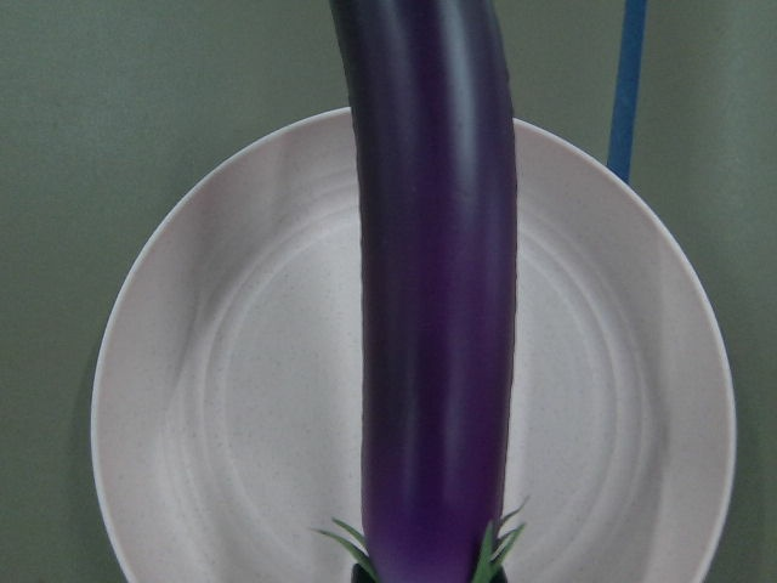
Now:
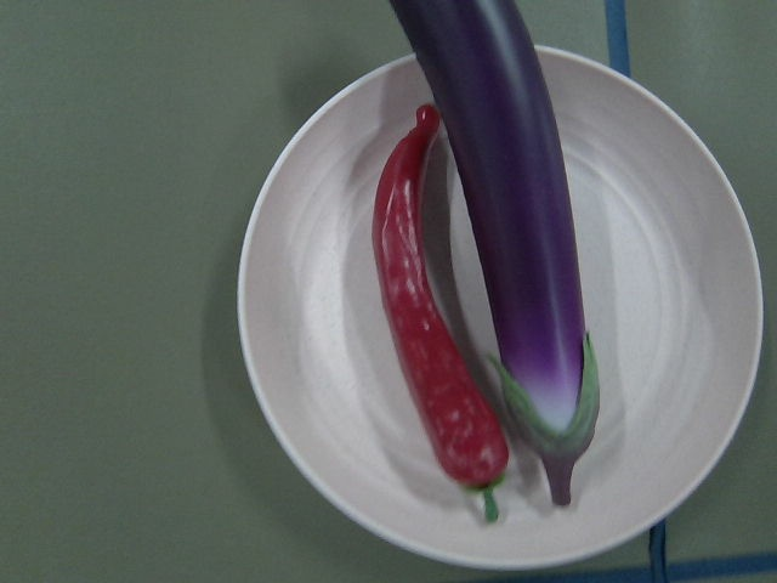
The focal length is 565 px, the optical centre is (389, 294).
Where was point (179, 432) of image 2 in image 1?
[52, 431]
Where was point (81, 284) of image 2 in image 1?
[18, 264]
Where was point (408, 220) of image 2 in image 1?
moved
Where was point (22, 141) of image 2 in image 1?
[17, 129]
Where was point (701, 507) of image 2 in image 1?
out of view
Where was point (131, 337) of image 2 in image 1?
[43, 324]
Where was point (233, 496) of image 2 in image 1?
[81, 515]
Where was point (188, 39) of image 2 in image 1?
[188, 66]
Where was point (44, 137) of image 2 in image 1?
[36, 129]
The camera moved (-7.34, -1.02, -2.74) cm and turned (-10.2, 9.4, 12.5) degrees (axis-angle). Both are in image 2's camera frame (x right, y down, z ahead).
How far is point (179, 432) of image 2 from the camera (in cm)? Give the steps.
In image 1: (52, 431)
Lens distortion: small
With the camera's turn undone = (52, 431) rotated by (10.2, -9.4, -12.5) degrees = (-39, 423)
Disparity in x = -39 - 179 = -218 px
Pixels from centre = -39 - 389 = -428 px
Depth = (focal length * move right - pixels from centre * move ahead) / disparity = (565 * (-7.34) - (-428) * (-2.74)) / (-218) = (-4147.1 - 1172.72) / (-218) = -5319.82 / (-218) = 24.4 cm
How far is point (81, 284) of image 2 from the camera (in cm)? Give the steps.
In image 1: (18, 264)
Lens distortion: small
With the camera's turn undone = (18, 264) rotated by (10.2, -9.4, -12.5) degrees = (-147, 256)
Disparity in x = -147 - 81 = -228 px
Pixels from centre = -147 - 389 = -536 px
Depth = (focal length * move right - pixels from centre * move ahead) / disparity = (565 * (-7.34) - (-536) * (-2.74)) / (-228) = (-4147.1 - 1468.64) / (-228) = -5615.74 / (-228) = 24.6 cm
